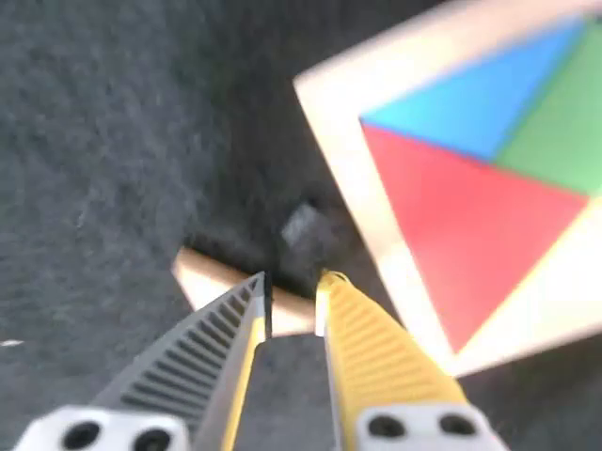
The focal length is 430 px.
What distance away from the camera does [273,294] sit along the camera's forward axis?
5.09 inches

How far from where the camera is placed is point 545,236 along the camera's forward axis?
4.71 inches

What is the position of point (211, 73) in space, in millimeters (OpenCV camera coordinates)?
(-17, -32, 93)

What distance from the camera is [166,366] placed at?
0.294 feet

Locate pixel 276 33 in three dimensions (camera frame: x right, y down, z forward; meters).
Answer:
(-0.003, -0.039, 0.089)

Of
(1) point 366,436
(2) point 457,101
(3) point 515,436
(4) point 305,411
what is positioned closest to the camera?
(1) point 366,436

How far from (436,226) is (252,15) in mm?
70

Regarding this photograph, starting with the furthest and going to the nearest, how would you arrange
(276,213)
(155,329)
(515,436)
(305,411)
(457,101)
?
1. (515,436)
2. (305,411)
3. (155,329)
4. (276,213)
5. (457,101)

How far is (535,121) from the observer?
0.321 ft

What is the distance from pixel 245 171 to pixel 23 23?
5.4 cm

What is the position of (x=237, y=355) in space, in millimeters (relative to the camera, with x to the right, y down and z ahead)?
(-12, 31, 98)

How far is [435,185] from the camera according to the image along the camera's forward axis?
0.107 meters

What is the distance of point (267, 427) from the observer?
17.9cm

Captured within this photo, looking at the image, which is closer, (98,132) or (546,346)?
(98,132)

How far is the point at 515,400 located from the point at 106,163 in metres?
0.181

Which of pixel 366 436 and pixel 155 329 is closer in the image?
pixel 366 436

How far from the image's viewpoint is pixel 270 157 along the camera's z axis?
0.348ft

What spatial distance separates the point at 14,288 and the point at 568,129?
151mm

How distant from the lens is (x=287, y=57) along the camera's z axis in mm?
92

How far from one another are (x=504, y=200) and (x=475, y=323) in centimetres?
5.0

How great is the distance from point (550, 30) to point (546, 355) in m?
0.125

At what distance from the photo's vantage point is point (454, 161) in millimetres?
102

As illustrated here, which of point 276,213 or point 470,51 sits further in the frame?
point 276,213
